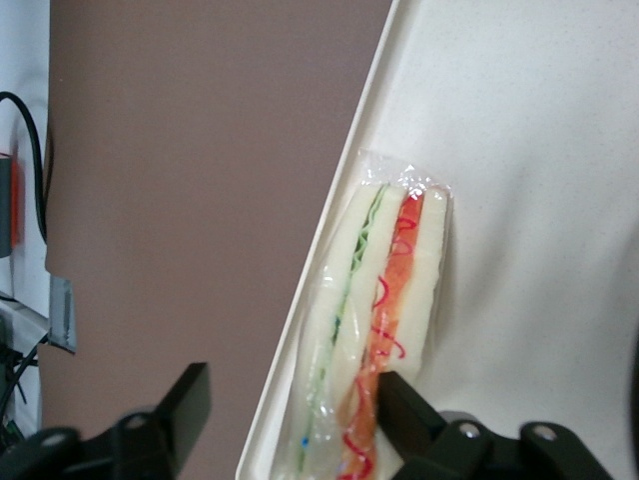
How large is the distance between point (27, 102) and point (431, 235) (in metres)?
0.36

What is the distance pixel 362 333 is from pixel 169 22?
0.23 meters

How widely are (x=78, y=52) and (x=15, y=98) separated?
0.229ft

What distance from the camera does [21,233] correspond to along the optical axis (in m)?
0.36

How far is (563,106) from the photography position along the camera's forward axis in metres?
0.17

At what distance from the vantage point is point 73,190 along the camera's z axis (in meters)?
0.31

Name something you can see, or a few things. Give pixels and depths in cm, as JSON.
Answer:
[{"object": "sandwich", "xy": [374, 320], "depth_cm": 15.2}]

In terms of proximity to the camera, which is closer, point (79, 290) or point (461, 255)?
point (461, 255)

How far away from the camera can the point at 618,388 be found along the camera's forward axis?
0.17 m

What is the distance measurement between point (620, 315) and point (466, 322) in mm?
65

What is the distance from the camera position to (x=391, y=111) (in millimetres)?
195

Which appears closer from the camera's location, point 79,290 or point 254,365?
point 254,365

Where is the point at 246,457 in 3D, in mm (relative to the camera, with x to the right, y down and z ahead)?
(-55, 153, 269)

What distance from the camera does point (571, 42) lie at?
0.526 ft

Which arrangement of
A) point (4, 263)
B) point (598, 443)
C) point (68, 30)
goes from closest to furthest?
point (598, 443) → point (68, 30) → point (4, 263)

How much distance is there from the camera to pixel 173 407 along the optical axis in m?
0.11

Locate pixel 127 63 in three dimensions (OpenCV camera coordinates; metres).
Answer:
(-0.137, -0.123, 0.265)

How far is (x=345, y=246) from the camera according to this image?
0.544ft
